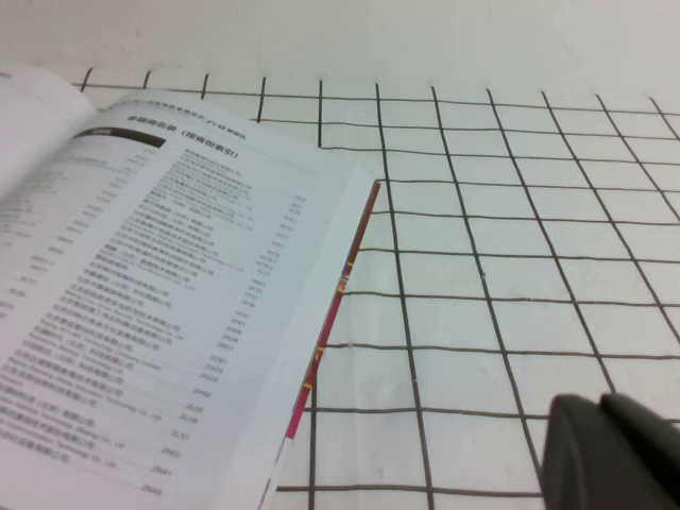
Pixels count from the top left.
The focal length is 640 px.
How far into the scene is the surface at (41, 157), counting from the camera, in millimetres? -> I'd estimate 423 mm.
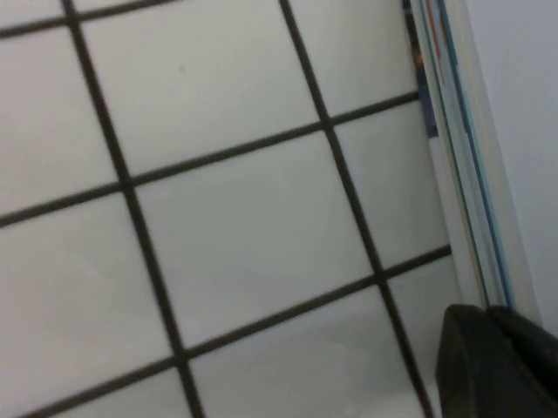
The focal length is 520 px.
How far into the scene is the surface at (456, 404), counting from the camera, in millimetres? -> I'd estimate 100 mm.
